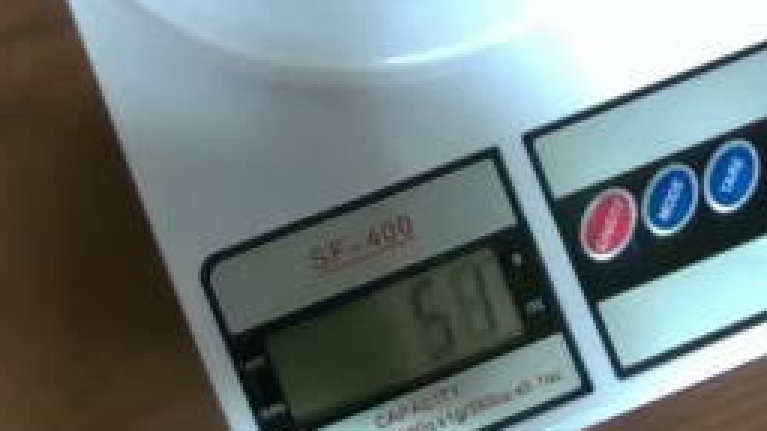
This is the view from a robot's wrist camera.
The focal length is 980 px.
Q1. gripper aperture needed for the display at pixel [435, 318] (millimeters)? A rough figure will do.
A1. 20 mm

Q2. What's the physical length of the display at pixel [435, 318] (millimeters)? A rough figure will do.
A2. 51 mm

